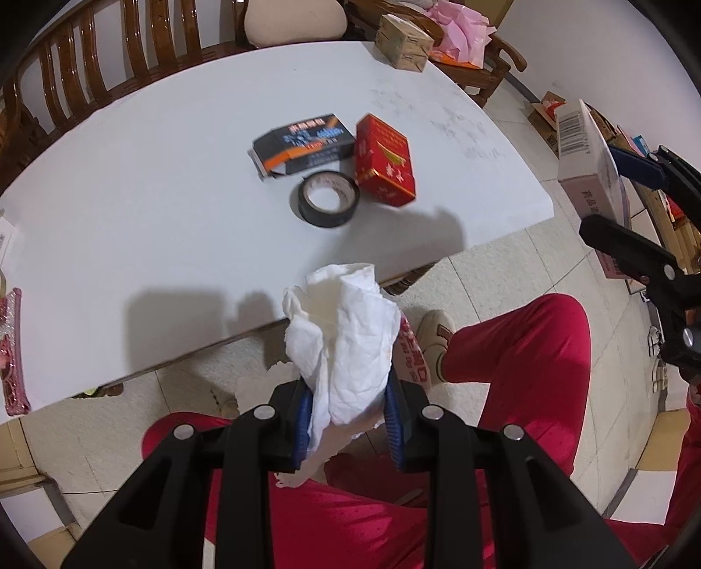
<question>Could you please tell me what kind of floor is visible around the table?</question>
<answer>The floor is covered in pale tiles.</answer>
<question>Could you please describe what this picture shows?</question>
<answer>A black gripper holds a crumpled white tissue beside a white table with small boxes and a roll of tape on it, while a person in red trousers sits nearby and another gripper at the right holds a box.</answer>
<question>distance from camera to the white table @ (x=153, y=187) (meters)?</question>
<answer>Roughly 0.212 m from the viewpoint.</answer>
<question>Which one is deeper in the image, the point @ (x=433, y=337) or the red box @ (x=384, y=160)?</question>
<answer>The point @ (x=433, y=337) lies farther out.</answer>
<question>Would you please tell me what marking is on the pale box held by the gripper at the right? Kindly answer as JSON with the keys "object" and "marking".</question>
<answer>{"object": "pale box", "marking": "barcode"}</answer>
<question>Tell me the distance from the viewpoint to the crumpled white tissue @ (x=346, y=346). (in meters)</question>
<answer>That's 0.080 m.</answer>
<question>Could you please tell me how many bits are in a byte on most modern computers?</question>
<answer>Eight bits</answer>
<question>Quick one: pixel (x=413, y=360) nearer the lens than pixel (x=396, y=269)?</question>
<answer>no</answer>
